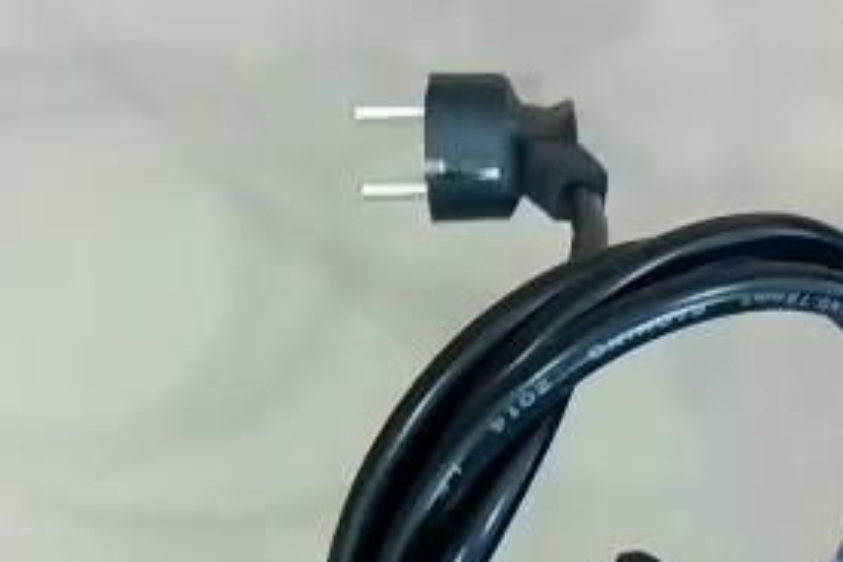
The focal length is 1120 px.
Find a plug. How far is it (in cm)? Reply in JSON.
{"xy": [502, 151], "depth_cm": 24.1}
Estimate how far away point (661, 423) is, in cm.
33.9
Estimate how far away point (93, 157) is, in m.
0.288
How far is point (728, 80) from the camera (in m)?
0.287
